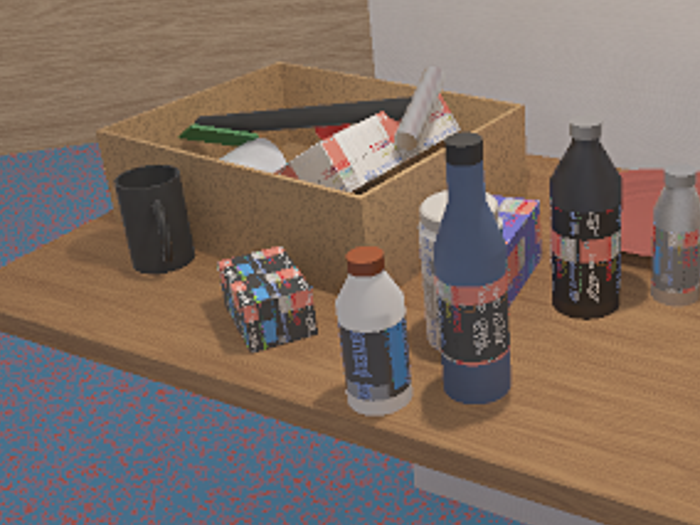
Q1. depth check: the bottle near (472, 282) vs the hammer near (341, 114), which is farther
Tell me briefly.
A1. I'd go with the hammer.

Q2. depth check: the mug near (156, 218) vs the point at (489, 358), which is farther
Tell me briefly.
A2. The mug near (156, 218) is deeper.

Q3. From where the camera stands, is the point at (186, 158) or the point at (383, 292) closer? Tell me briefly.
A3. The nearer one is the point at (383, 292).

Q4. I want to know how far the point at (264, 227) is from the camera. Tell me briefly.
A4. 107 cm or so.

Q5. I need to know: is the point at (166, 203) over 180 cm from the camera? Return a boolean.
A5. False

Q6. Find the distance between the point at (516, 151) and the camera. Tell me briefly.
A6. Depth: 115 cm.

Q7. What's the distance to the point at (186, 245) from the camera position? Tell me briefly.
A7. I'd estimate 113 cm.

